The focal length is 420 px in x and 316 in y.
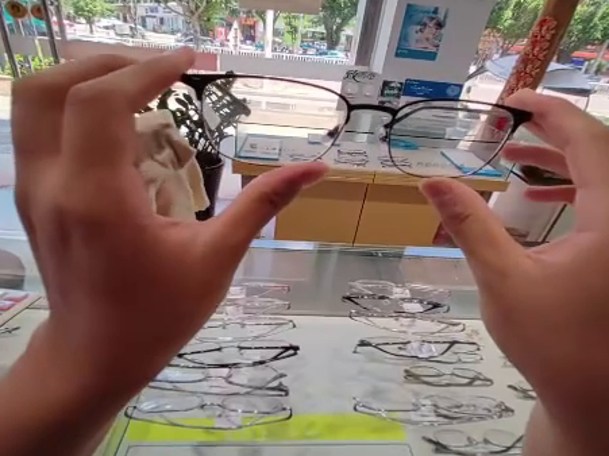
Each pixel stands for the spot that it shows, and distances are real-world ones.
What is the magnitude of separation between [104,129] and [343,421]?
0.65 m

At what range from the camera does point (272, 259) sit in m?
2.34

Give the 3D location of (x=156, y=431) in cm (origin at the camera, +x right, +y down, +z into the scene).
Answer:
(-19.3, 35.5, 57.6)

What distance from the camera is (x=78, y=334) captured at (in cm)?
15.8

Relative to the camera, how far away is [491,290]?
0.533 feet

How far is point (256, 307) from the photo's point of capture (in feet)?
1.82

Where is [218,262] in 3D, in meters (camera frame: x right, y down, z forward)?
(-0.034, 0.018, 0.169)

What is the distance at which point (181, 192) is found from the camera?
192 millimetres

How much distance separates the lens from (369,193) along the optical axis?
6.293 ft

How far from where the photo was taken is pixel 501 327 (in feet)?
0.53

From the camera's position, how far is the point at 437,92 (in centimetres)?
201.8

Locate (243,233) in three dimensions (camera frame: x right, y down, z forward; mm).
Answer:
(-24, 2, 169)

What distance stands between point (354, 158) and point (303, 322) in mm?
1300

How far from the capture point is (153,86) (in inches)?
5.40
